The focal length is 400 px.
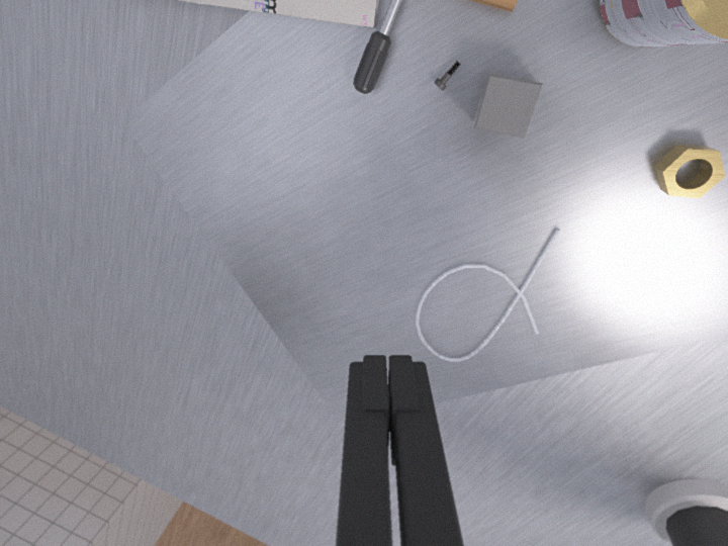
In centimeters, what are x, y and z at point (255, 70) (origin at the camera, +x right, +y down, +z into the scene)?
(-8.8, -16.4, 32.6)

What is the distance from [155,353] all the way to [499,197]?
0.46 meters

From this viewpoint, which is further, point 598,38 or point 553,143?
point 553,143

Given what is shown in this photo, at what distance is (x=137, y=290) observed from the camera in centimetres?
47.5

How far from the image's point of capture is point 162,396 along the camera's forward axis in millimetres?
559

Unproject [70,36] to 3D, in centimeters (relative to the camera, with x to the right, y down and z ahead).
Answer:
(-25.5, -20.5, 35.0)

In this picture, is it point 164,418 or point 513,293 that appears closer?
point 513,293

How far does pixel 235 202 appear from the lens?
387mm

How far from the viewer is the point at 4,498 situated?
0.72 meters

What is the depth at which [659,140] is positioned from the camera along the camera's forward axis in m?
0.28

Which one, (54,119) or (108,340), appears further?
(108,340)

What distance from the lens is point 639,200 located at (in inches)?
11.91

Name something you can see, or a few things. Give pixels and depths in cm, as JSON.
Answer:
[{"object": "bolt", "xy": [446, 76], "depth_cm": 28.9}, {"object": "screwdriver", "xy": [375, 53], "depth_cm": 28.4}, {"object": "nut", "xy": [700, 181], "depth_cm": 27.8}]

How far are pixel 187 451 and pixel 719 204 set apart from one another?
68.9cm

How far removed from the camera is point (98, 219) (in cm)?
43.9

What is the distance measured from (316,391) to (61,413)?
46.4 cm

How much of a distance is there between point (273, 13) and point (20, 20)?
0.24 metres

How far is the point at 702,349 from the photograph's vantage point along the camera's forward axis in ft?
1.13
